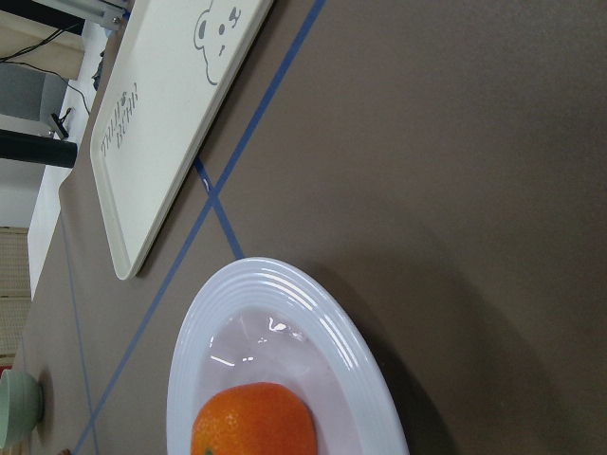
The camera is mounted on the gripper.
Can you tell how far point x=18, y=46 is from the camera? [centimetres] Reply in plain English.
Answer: The z-distance from the camera to point x=18, y=46 is 114.3 centimetres.
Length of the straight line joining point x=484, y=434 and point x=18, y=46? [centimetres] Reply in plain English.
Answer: The direct distance between point x=484, y=434 and point x=18, y=46 works out to 138.2 centimetres.
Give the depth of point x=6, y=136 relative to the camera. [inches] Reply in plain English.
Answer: Measured from the camera, point x=6, y=136 is 43.0 inches away.
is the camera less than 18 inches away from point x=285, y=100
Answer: yes
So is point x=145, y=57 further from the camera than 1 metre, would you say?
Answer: no
